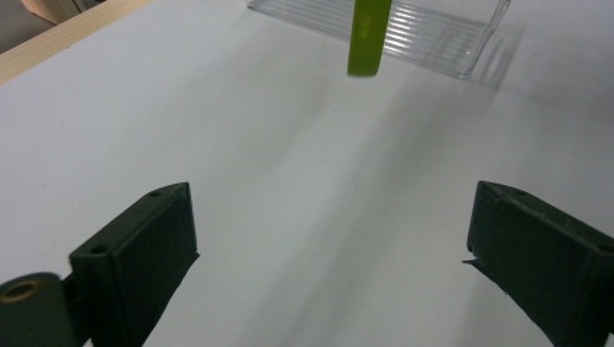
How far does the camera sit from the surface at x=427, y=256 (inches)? approximately 7.5 in
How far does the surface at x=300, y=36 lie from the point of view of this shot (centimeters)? approximately 32.3 cm
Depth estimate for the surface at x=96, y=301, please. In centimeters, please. approximately 6.1 cm
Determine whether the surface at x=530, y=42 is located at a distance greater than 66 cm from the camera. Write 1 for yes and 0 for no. 0
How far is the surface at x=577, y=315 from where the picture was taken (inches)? approximately 2.5 in
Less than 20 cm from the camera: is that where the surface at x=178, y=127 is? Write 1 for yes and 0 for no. 0
